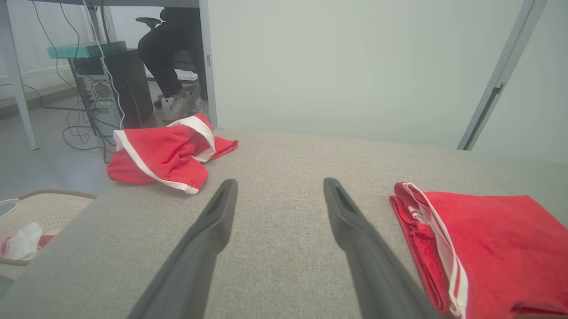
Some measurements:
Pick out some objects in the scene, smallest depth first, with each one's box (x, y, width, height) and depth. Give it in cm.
- red folded cloth: [390, 182, 178, 137]; 23.5 cm
- red folded cloth: [107, 114, 131, 80]; 33.3 cm
- teal box: [47, 41, 79, 17]; 98.0 cm
- black computer tower: [70, 49, 84, 86]; 118.9 cm
- black office chair: [135, 17, 65, 92]; 151.8 cm

